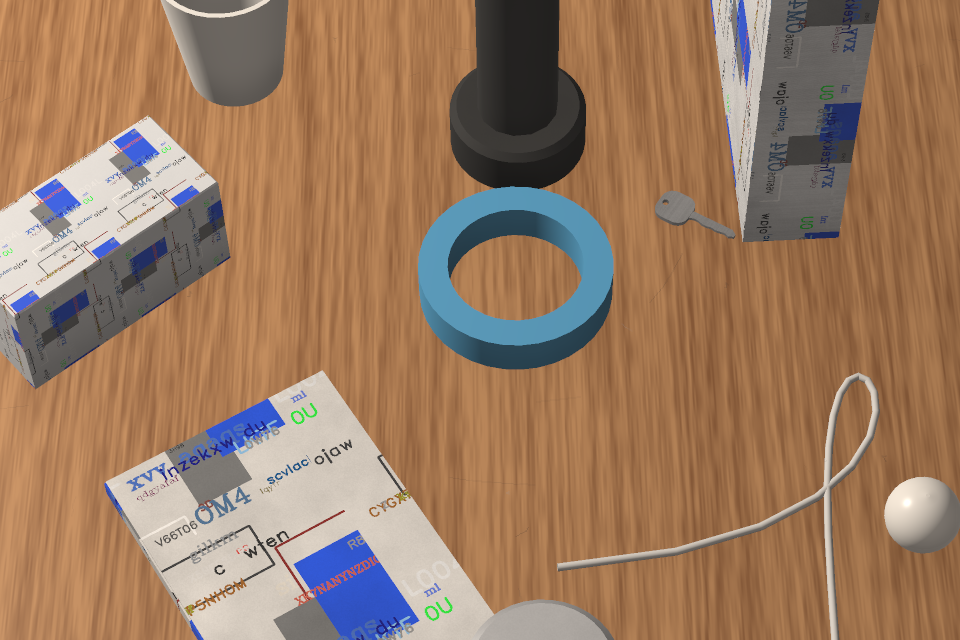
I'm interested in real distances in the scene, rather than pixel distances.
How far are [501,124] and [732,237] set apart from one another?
0.15m

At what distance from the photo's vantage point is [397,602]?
129.9 cm

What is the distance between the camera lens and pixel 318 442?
4.445 ft

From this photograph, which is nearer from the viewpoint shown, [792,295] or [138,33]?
[792,295]

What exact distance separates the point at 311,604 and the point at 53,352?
8.28 inches

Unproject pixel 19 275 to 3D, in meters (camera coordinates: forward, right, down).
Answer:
(1.346, -0.246, -0.024)

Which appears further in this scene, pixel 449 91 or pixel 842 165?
pixel 449 91

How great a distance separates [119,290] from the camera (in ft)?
4.54

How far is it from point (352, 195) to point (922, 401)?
1.141ft

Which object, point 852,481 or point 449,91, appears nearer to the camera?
point 852,481

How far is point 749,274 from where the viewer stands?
1.43 meters

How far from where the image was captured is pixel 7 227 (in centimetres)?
136.5

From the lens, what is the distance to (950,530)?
4.262ft

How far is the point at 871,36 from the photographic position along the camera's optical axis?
1296mm

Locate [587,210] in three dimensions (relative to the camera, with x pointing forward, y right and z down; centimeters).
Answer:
(145.5, 6.2, -6.3)

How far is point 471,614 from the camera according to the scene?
129.4 centimetres

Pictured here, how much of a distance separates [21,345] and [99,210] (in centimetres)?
8.5
